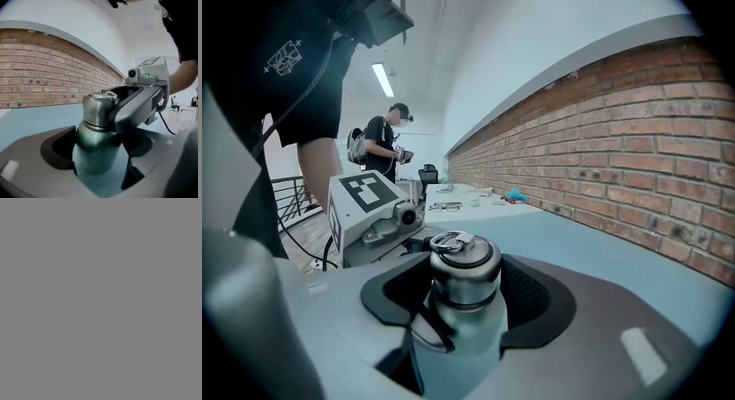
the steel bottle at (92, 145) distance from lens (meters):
0.08
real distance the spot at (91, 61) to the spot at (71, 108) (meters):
0.66
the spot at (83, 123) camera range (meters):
0.09
